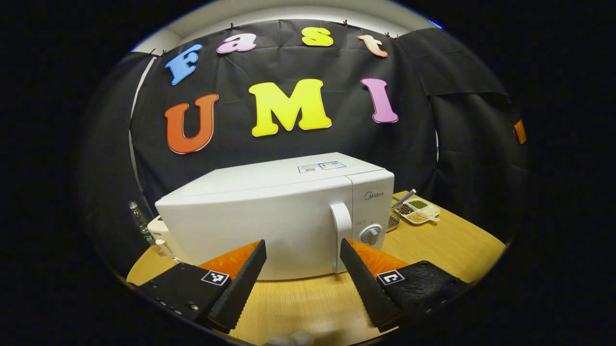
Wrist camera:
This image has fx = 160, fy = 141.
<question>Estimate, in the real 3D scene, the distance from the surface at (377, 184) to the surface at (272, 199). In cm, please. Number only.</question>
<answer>14.2</answer>
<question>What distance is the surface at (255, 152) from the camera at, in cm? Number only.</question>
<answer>60.3</answer>
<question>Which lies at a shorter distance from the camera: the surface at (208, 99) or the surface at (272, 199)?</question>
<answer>surface at (272, 199)</answer>
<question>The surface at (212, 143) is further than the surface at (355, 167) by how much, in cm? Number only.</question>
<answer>30.7</answer>
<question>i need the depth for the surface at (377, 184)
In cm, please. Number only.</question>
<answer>19.7</answer>
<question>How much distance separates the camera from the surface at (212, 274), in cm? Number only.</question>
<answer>6.0</answer>
